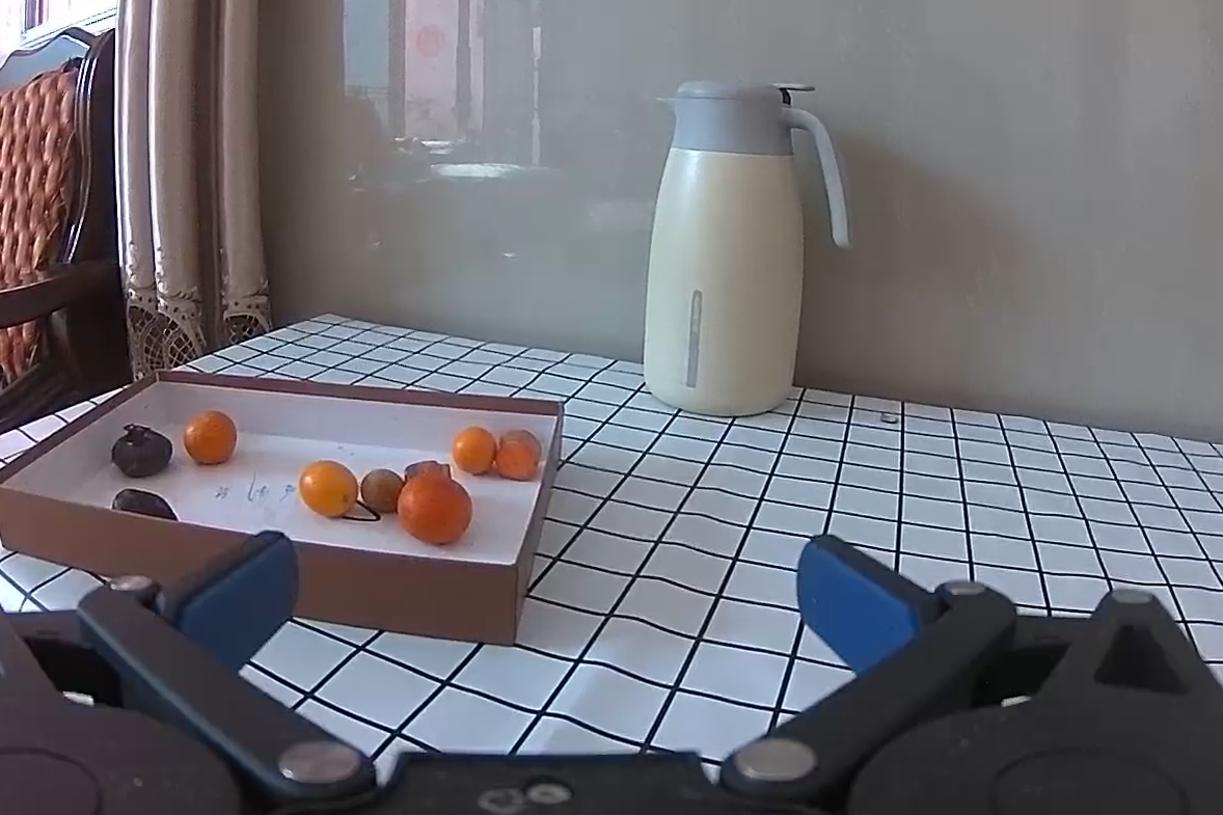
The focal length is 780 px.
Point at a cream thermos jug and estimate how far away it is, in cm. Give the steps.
Location: (727, 240)
Edges: (732, 414), (765, 85)
Span in the image = sqrt((765 - 732)**2 + (414 - 85)**2) = 331 px
Physical span ~ 26.8 cm
Depth = focal length * physical span / span in the image = 780 * 26.8 / 331 = 63.2 cm
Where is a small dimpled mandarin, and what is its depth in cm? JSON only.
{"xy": [329, 488], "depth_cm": 44.7}
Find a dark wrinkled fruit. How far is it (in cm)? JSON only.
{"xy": [139, 451], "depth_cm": 48.1}
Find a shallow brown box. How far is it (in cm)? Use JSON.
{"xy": [358, 572], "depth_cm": 34.7}
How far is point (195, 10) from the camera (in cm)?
80.0
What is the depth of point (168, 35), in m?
0.779
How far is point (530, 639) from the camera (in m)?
0.356
